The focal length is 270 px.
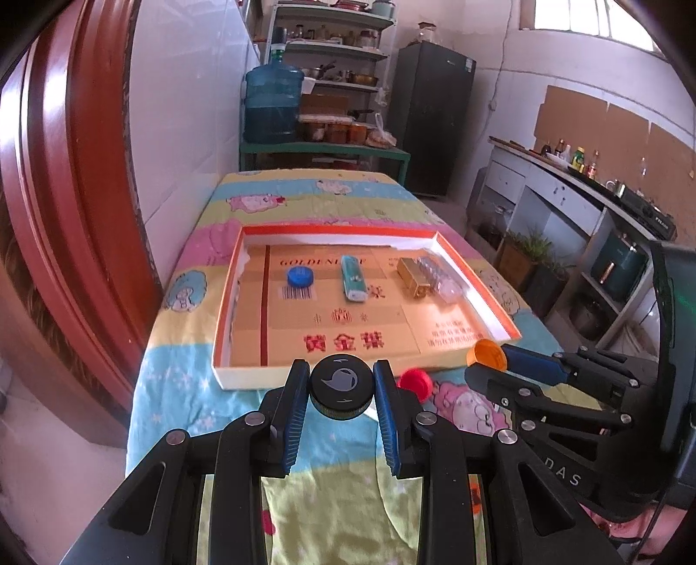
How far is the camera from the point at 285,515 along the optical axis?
0.13 meters

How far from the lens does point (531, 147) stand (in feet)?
4.64

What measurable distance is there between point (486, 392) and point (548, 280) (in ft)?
4.33

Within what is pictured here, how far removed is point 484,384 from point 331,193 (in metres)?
0.53

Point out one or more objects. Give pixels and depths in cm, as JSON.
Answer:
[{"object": "covered desk", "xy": [183, 391], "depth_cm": 18.8}, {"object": "black cap", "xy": [342, 387], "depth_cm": 11.0}, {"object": "tray", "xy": [244, 377], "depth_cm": 18.7}]

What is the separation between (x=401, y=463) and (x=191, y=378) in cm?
20.3

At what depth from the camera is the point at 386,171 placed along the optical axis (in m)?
2.28

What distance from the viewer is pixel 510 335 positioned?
258 millimetres

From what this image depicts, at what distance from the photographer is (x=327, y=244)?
1.266 ft

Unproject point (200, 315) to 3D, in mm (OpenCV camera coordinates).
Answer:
(-150, 19, 255)

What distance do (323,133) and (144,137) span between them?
1083 millimetres

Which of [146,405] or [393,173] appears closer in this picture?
[146,405]

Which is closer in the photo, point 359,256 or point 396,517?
point 396,517

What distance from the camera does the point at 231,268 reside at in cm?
27.4

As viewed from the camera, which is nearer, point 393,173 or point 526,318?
point 526,318

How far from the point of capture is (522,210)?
1.21 meters

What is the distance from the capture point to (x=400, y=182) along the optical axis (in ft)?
4.20

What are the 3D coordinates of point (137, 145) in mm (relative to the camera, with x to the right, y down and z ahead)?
(-228, -169, 196)
